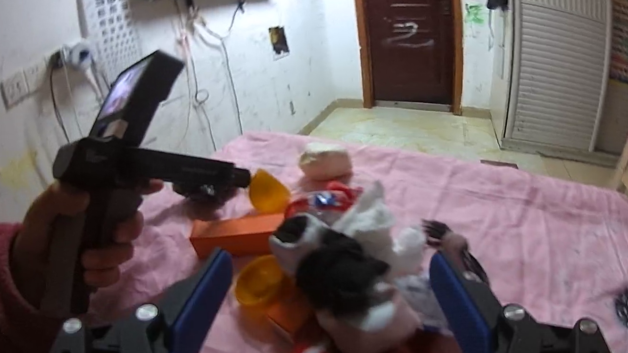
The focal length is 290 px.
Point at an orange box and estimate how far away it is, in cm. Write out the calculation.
Location: (240, 235)
Endpoints: (236, 218), (239, 256)
Size in pixels = √((239 - 236)² + (256 - 218)²) = 38 px
True size ≈ 3.1 cm
Depth = focal length · true size / size in pixels = 290 · 3.1 / 38 = 23.7 cm
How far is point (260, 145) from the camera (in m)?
0.402
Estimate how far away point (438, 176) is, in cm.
28.8
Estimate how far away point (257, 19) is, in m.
1.498
